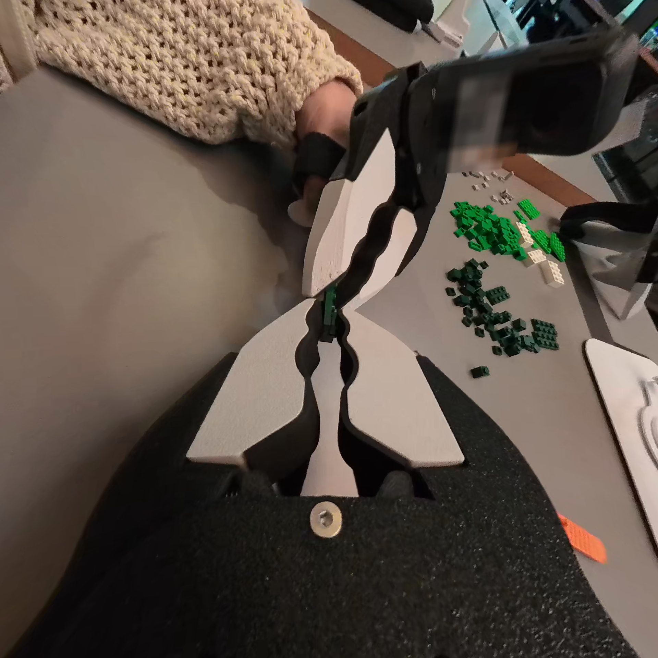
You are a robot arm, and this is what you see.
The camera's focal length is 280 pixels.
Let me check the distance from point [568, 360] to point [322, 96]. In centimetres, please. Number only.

34.0

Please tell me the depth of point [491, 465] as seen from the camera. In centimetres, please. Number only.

6.2

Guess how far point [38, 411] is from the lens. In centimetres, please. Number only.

11.9

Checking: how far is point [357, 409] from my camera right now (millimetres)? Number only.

75

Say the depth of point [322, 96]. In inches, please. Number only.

7.0

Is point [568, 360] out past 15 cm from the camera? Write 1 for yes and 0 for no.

1

